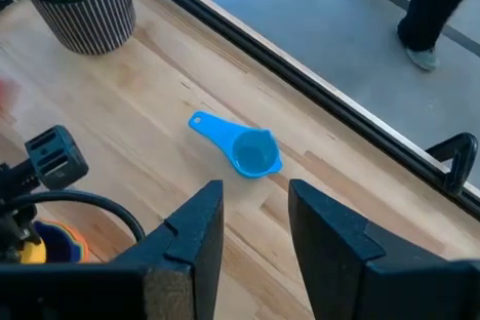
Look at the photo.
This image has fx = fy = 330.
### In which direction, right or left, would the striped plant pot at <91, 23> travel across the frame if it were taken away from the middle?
left

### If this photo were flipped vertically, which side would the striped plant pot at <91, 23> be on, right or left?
left

